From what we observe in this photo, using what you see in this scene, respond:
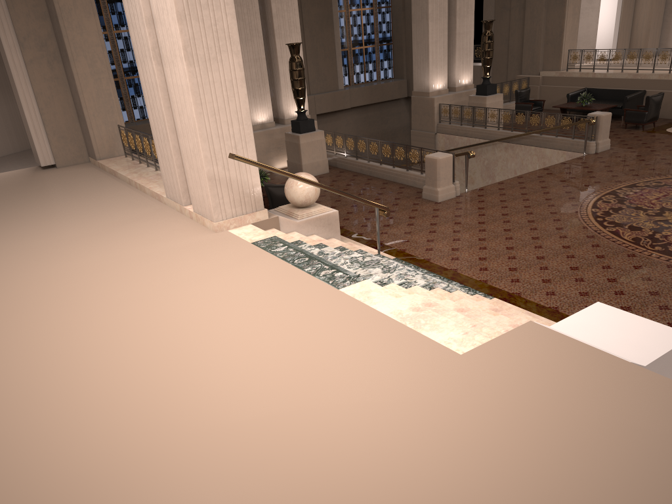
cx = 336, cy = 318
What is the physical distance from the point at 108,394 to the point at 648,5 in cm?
2298

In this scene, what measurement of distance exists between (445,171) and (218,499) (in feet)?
28.7

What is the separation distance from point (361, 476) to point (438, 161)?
835cm

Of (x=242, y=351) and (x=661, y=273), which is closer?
(x=242, y=351)

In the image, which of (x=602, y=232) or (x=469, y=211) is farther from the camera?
(x=469, y=211)

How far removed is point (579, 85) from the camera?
17562 mm

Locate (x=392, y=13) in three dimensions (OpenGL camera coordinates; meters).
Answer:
(2.26, 12.26, -23.24)

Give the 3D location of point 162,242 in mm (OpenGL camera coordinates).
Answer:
(-2110, 922, -7027)

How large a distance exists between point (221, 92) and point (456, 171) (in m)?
11.1

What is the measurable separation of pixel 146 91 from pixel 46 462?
5.72 m

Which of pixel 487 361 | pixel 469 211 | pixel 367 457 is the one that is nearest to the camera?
pixel 367 457

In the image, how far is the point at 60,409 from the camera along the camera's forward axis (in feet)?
13.2

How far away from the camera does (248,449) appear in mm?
3461

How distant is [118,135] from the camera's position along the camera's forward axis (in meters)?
11.5

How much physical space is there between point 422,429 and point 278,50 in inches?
486

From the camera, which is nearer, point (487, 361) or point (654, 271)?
point (487, 361)

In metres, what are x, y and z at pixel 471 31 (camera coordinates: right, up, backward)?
(3.88, 8.21, -16.56)

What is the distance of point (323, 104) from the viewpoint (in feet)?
71.6

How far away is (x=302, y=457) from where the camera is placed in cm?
336

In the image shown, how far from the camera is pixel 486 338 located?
4.36 meters

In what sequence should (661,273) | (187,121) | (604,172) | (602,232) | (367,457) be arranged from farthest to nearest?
(604,172), (602,232), (661,273), (187,121), (367,457)

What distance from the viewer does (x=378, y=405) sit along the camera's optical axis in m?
3.74

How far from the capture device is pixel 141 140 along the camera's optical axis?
10273 millimetres
